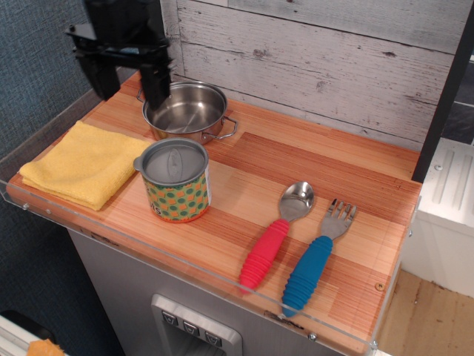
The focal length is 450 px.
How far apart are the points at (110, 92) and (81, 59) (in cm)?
4.6
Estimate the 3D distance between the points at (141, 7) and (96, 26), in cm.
4.2
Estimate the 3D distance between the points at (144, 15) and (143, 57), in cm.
3.7
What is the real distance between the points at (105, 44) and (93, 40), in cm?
1.4
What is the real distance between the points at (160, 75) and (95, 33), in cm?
6.3
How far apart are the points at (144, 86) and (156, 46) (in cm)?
4.1
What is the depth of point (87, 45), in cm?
40.0
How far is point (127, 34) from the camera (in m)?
0.376
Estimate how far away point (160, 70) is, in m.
0.388
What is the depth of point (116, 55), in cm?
39.9
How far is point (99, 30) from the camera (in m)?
0.372
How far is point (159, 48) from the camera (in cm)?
36.9
